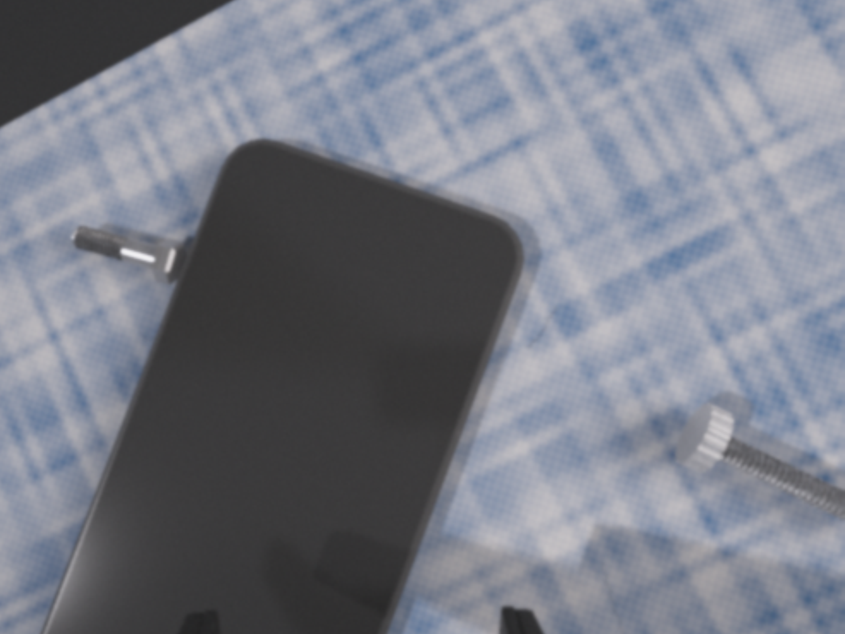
- TCP lateral offset to the bolt at (717,444) (mm): 73 right
- wrist frame vert delta from the tool axis to the bolt at (134,252) (mm): 52 up
- the phone left-right relation to gripper: left
